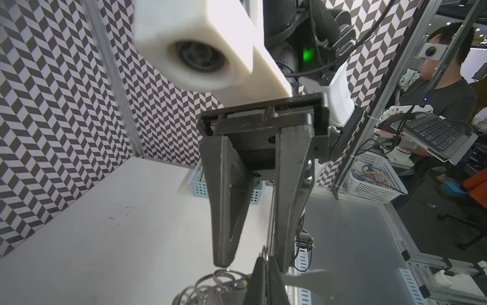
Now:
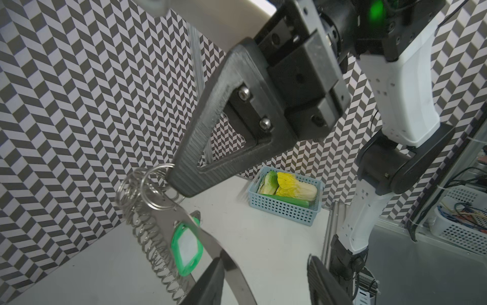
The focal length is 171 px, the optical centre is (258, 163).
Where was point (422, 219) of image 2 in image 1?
[342, 181]
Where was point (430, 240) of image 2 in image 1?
[347, 197]
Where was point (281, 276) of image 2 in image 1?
hidden
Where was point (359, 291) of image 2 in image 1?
[299, 250]
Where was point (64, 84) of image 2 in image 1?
out of view
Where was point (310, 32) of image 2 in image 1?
moved
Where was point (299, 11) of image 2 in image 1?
moved
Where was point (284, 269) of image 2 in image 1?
hidden
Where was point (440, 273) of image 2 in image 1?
[354, 221]
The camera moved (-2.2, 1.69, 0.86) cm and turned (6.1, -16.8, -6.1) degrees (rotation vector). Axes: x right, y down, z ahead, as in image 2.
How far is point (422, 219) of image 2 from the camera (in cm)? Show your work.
Same point in image 1: (342, 181)
Lens distortion: small, but non-square pixels can throw off triangulation
Depth by eye ≈ 61.4 cm
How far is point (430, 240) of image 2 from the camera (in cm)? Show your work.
Same point in image 1: (347, 197)
Lens distortion: small, but non-square pixels can throw off triangulation
Depth by eye ≈ 62.2 cm
